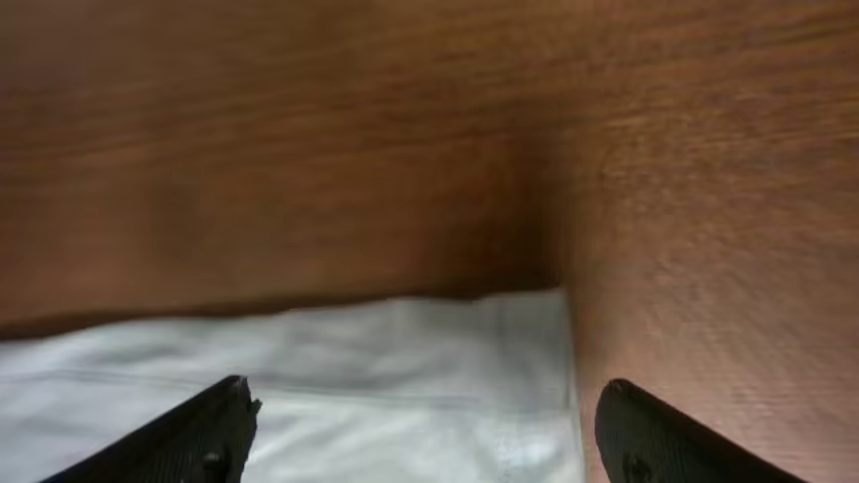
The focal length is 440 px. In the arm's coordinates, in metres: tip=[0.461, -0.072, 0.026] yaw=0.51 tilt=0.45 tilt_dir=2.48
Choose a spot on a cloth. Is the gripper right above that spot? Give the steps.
Cloth: pixel (412, 388)
Going straight down, the gripper lands at: (445, 361)
Error right in the picture ≈ -0.009 m
Error up in the picture ≈ -0.009 m
Picture right, in the arm's axes = (cos(yaw), sin(yaw)) = (cos(0.51), sin(0.51)) = (0.873, 0.488)
Picture up, in the arm's axes = (-sin(yaw), cos(yaw)) = (-0.488, 0.873)
Move = error right × picture right + error up × picture up = -0.009 × (0.873, 0.488) + (-0.009) × (-0.488, 0.873) = (-0.003, -0.012) m
Target = tip + move = (0.461, -0.072) + (-0.003, -0.012) = (0.458, -0.084) m
Length of the move = √((-0.003)² + (-0.012)²) = 0.012 m
Lined up (within 0.02 m)? 0.012 < 0.02, so yes
